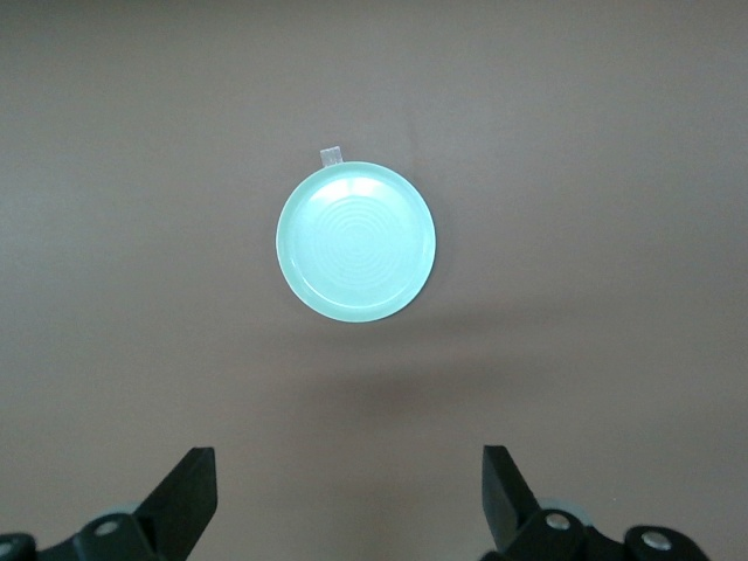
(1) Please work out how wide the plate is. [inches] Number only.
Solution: 7.2
